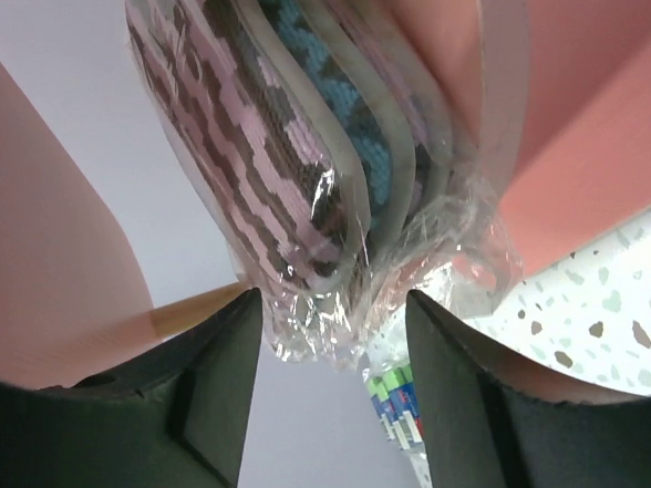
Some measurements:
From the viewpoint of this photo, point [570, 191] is 29.8 cm away.
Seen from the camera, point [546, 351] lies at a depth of 42.0 cm.
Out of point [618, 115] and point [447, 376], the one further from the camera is point [618, 115].
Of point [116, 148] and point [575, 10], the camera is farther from point [116, 148].
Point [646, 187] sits 24.6 cm from the camera.
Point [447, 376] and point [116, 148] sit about 89.5 cm from each other.
